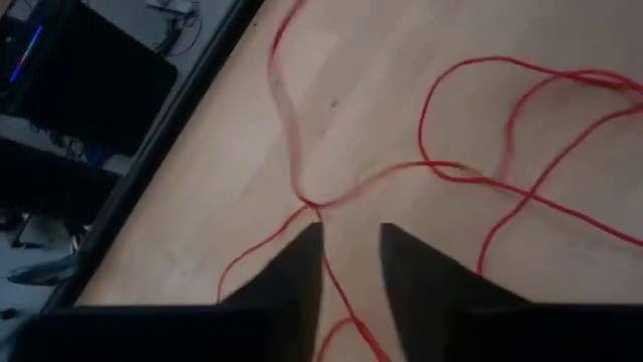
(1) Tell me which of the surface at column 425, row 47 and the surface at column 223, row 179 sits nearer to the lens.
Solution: the surface at column 425, row 47
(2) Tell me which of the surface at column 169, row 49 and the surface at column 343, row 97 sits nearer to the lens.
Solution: the surface at column 343, row 97
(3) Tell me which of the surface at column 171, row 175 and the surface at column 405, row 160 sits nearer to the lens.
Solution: the surface at column 405, row 160
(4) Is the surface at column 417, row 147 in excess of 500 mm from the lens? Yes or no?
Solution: no
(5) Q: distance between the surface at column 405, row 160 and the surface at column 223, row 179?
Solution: 162 mm
